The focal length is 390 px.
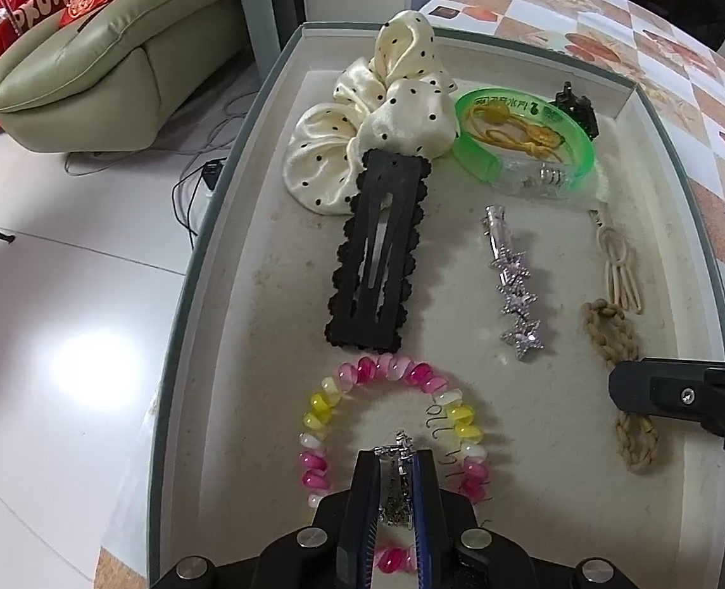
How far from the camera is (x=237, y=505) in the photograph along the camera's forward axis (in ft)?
0.382

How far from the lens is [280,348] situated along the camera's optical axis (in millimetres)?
142

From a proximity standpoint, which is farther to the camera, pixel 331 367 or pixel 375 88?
pixel 375 88

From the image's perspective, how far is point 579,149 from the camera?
0.174 m

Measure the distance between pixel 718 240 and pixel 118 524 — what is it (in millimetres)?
351

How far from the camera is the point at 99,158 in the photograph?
102.3cm

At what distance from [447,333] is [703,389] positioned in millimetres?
92

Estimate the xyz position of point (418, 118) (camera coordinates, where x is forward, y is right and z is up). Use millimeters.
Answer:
(143, 20, 70)

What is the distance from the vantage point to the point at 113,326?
780 mm

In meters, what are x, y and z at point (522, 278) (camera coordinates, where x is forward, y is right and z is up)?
(0.142, 0.061, 0.008)

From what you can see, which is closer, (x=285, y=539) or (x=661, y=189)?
(x=285, y=539)

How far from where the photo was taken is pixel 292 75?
193 millimetres

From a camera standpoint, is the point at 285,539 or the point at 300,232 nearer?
the point at 285,539

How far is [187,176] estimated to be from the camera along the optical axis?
93.7cm

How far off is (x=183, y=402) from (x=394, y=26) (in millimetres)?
170

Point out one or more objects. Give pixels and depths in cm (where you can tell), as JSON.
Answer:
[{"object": "shallow grey-rimmed tray", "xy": [191, 310], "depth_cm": 11.9}, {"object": "brown braided hair tie", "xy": [609, 329]}, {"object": "silver star clip", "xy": [514, 291], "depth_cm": 14.0}, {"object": "dotted cream scrunchie", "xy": [368, 120], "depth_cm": 14.7}, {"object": "black snap clip", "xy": [378, 259], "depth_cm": 14.5}]

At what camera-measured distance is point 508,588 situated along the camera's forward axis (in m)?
0.053

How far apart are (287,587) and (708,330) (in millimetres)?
182
